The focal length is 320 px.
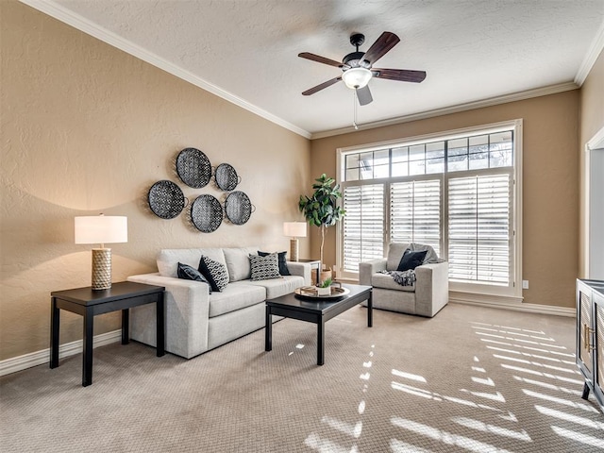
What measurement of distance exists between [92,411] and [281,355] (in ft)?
4.62

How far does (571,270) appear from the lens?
4.13m

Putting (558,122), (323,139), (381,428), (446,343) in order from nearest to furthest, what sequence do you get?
(381,428) < (446,343) < (558,122) < (323,139)

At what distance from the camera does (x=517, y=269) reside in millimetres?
4434

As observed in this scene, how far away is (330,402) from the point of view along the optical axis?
208 cm

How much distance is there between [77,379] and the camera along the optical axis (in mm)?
2393

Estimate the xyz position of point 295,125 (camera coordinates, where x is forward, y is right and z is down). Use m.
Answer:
(5.91, -0.11, -1.84)

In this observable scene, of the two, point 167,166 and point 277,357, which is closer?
point 277,357

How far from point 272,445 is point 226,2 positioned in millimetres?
3182

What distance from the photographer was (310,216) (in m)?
5.83

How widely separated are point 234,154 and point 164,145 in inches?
44.6

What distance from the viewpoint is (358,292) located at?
337 cm

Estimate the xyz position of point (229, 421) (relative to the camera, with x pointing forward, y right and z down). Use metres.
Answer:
(1.87, -0.42, 1.13)

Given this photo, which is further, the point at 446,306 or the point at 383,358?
the point at 446,306

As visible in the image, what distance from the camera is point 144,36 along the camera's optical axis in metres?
3.16

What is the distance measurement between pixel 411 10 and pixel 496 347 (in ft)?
10.3

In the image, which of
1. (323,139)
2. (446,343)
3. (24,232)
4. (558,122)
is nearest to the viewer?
(24,232)

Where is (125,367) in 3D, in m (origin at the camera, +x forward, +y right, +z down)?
(2.61, -1.43, 1.14)

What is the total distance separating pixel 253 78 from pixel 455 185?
131 inches

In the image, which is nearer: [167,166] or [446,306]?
[167,166]

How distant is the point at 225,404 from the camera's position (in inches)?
80.6

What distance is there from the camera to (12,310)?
254 centimetres

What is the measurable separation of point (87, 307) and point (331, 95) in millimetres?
3786
